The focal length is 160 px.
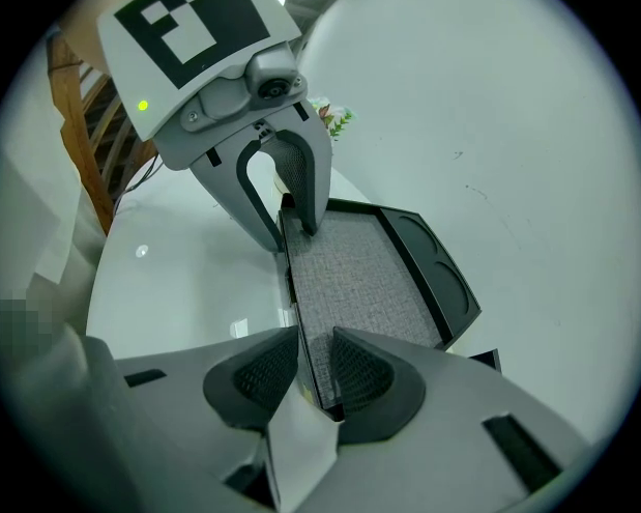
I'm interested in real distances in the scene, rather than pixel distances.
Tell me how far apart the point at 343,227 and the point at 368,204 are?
0.061 m

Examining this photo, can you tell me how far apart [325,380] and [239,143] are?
0.572 feet

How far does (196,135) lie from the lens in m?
0.067

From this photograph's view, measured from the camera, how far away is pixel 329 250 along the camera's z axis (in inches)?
6.41

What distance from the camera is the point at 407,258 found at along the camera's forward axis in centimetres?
18.3

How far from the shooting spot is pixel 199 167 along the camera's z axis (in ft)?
0.258

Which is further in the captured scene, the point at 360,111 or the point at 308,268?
the point at 360,111

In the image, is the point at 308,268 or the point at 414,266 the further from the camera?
the point at 414,266

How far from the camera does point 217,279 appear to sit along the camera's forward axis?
161 mm

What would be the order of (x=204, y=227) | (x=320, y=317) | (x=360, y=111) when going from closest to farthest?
1. (x=320, y=317)
2. (x=204, y=227)
3. (x=360, y=111)

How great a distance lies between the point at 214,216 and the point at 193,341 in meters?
0.178

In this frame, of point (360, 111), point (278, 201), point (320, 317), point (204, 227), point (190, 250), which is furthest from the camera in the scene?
point (360, 111)

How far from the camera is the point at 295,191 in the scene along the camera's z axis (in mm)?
142

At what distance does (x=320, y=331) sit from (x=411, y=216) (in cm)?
24.2

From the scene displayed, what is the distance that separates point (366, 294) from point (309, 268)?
0.059m

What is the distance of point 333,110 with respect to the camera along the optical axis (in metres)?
0.206

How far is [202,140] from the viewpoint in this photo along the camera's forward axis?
0.230 ft

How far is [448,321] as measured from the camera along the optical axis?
5.26 inches

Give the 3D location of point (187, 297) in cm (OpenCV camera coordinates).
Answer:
(-14.4, 4.5, 13.6)

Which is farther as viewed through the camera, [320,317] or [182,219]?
[182,219]

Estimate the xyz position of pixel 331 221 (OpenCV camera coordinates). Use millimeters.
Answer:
(14, -44, 192)

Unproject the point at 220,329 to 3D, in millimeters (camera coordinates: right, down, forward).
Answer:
(-100, 73, 132)

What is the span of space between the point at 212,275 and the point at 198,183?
0.693ft
